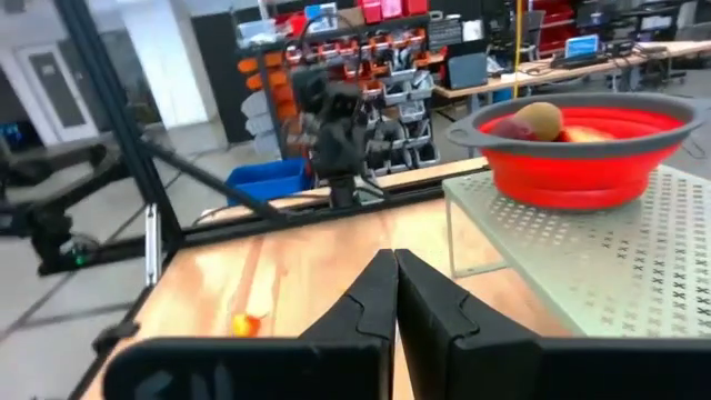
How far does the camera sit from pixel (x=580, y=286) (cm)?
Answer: ~25.7 centimetres
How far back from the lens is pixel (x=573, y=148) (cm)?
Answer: ~27.9 centimetres
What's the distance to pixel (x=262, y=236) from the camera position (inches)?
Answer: ~29.0 inches
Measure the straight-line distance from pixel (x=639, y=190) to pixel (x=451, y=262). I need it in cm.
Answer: ~25.3 centimetres
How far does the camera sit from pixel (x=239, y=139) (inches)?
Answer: ~185.4 inches
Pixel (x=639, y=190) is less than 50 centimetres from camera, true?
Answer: yes
